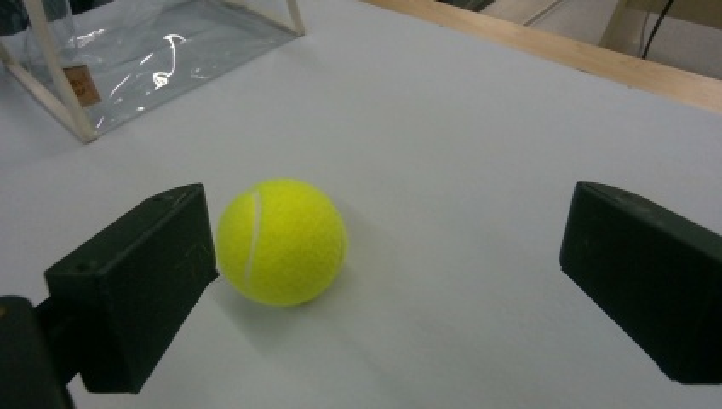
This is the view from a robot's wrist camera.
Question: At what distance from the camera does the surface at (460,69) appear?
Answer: 359 mm.

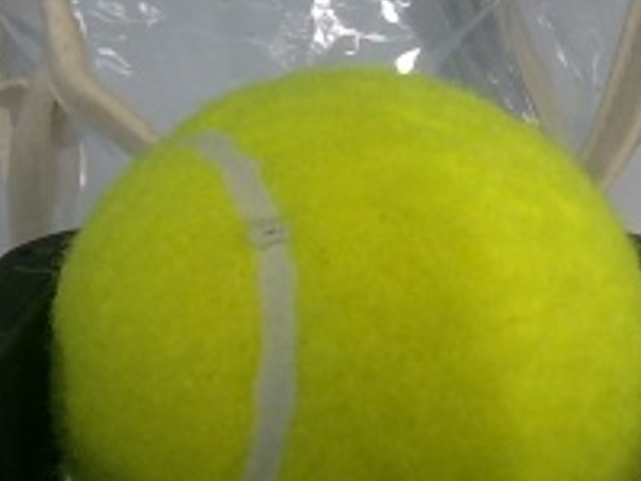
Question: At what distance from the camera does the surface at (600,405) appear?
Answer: 69 mm.

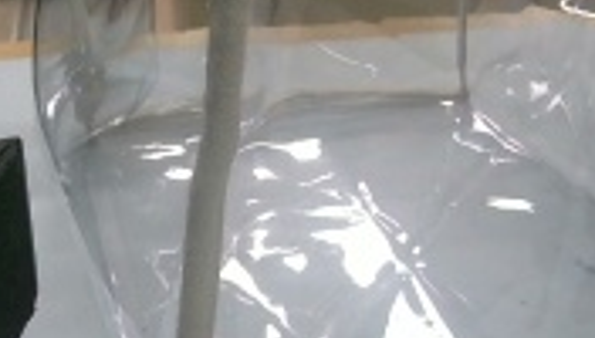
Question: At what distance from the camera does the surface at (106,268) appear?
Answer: 244 mm.

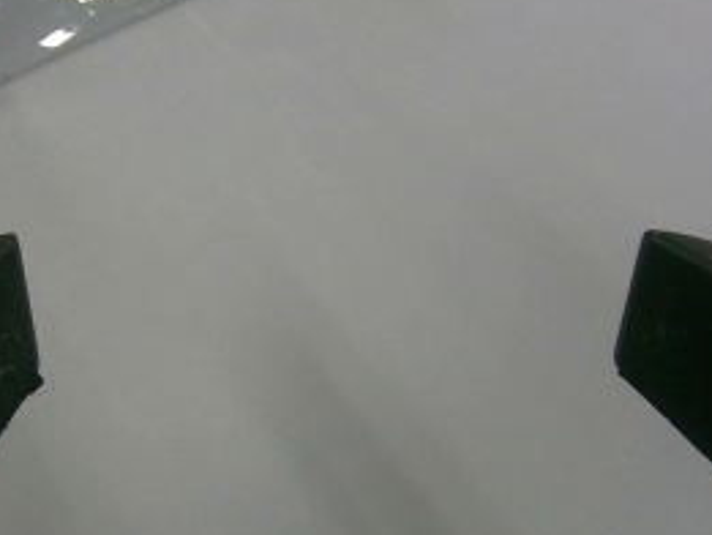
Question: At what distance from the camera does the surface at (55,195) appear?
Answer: 207 mm.

